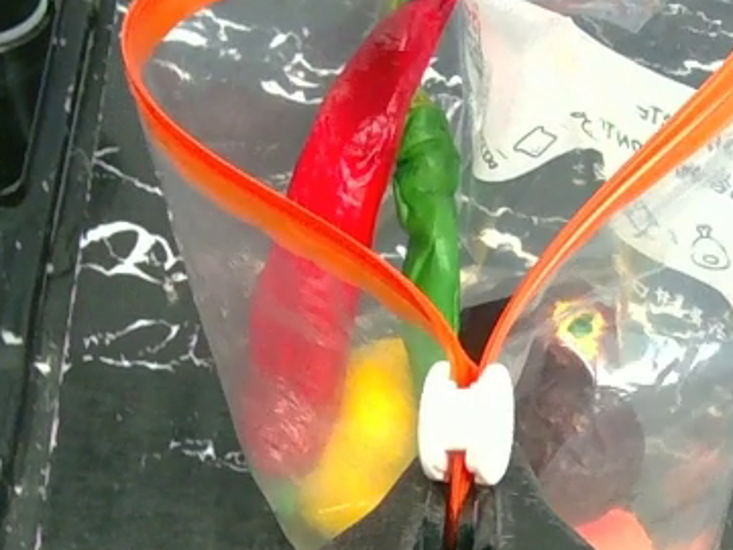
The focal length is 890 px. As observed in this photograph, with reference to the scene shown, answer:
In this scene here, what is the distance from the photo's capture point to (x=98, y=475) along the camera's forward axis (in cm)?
33.4

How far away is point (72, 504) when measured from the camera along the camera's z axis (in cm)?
32.8

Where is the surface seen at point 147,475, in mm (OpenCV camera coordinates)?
(-79, 74, 337)

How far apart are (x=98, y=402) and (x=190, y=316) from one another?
1.94 inches

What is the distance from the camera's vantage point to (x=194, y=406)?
0.354 meters

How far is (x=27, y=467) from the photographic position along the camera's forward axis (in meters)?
0.335

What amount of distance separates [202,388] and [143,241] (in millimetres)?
73

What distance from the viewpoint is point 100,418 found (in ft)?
1.136

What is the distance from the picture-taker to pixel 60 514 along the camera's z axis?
325 millimetres

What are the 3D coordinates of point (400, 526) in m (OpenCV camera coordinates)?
(0.004, 0.029, 0.099)

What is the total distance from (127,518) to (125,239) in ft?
0.396

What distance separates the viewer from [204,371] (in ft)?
1.193

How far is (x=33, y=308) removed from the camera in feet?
1.213

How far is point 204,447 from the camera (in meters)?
0.346

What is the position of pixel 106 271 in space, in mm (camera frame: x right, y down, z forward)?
(-103, 0, 381)
